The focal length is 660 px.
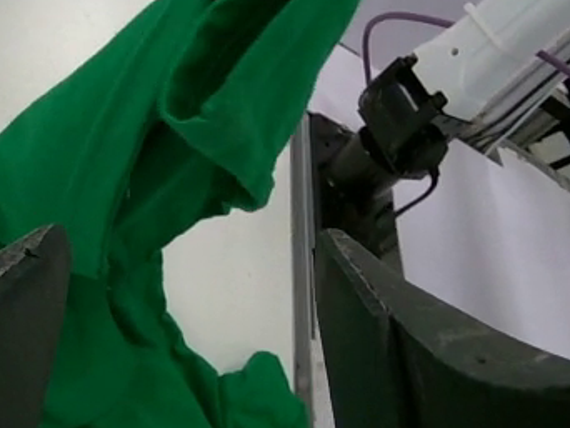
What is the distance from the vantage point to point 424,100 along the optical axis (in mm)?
553

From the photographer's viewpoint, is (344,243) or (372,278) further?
(344,243)

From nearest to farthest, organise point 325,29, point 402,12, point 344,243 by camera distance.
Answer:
point 344,243, point 325,29, point 402,12

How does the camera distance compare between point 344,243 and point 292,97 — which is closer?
point 344,243

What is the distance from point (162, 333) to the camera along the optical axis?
392 millimetres

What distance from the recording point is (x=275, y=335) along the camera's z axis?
49.4 cm

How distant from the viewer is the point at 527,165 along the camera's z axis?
104.2 centimetres

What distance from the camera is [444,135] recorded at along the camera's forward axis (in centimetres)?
57.3

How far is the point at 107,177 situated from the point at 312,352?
0.323 metres

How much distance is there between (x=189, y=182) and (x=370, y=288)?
139mm

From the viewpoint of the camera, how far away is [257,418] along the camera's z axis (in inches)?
15.94

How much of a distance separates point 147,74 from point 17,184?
0.091 meters

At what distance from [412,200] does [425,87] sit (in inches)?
8.77

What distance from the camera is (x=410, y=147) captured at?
573 mm

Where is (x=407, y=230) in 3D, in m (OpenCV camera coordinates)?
(0.127, 0.016, 0.710)

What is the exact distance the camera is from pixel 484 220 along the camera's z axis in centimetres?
83.5

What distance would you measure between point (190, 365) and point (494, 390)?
36.2 cm

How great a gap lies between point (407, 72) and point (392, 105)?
3.0 centimetres

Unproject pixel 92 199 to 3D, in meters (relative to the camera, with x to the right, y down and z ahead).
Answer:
(-0.065, -0.005, 0.218)

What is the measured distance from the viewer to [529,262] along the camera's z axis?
0.838m

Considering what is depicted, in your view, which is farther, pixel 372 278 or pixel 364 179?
pixel 364 179

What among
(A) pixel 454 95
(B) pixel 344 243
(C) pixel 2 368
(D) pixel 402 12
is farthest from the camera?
(D) pixel 402 12

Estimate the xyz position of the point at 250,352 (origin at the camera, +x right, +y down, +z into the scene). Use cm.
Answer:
(-2.5, 9.7, 47.0)
